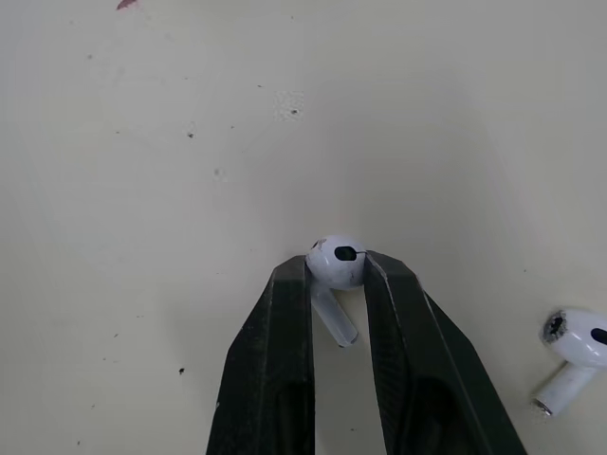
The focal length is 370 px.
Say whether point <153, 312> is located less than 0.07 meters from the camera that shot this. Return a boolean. False
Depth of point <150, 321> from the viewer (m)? About 0.110 meters.
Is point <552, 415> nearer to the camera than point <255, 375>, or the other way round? Point <255, 375>.
